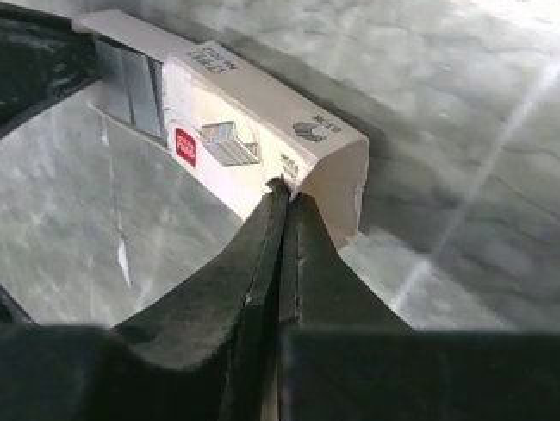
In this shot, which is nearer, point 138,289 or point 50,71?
point 50,71

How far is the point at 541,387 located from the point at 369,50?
10.9cm

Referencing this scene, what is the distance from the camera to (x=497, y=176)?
0.407 feet

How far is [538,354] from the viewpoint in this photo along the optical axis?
0.110 ft

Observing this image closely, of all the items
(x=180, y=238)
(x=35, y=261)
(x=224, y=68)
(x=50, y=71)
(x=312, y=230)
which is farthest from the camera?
(x=35, y=261)

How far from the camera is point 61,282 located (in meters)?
0.346

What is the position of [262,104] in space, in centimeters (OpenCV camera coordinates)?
(-0.4, -2.3, 14.6)

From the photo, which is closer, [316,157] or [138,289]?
[316,157]

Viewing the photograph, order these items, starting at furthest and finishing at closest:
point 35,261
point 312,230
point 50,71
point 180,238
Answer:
point 35,261 > point 180,238 > point 50,71 > point 312,230

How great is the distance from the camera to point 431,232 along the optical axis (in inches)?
5.61

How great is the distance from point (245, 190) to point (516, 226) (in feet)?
0.199

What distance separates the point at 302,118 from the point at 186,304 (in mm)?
64

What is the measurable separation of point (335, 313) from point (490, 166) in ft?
0.179

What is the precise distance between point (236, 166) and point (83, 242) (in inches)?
6.43

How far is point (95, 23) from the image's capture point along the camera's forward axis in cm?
19.1

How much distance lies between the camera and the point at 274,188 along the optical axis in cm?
14.3

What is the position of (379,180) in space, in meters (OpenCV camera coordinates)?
(0.022, -0.007, 0.147)

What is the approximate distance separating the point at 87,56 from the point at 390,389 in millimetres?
180

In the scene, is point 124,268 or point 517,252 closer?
point 517,252

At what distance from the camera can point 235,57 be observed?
163 millimetres

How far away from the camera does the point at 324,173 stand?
13.7 centimetres

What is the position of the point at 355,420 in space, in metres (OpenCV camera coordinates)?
(0.004, 0.010, 0.032)

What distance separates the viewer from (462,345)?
1.35 inches
